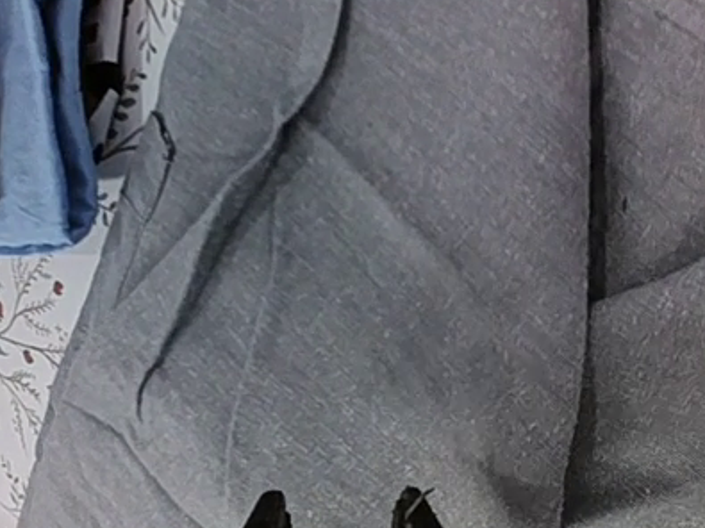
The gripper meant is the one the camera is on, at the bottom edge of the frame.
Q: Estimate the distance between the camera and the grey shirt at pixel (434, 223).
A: about 12.3 cm
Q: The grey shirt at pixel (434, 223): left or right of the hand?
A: right
